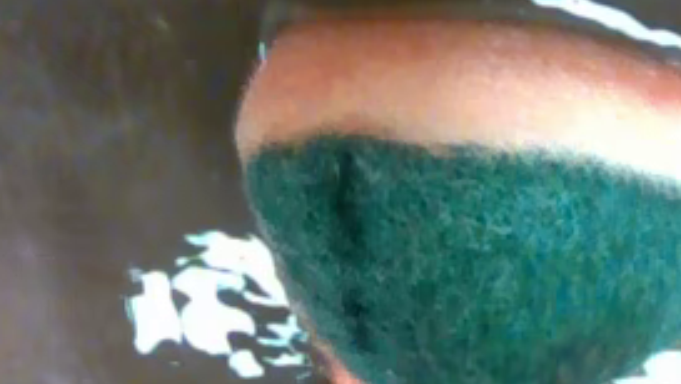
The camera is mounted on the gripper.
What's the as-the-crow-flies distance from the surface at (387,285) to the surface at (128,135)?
3.9 cm
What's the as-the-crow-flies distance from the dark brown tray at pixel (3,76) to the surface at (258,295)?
4.1 cm
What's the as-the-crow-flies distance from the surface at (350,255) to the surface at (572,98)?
3.0 cm
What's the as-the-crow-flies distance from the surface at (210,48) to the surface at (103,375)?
5.3 cm
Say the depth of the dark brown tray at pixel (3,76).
10.4 cm
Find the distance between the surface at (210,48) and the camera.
9.8 cm
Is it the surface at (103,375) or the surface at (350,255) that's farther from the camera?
the surface at (103,375)
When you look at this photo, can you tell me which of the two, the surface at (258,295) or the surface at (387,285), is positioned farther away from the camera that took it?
the surface at (258,295)
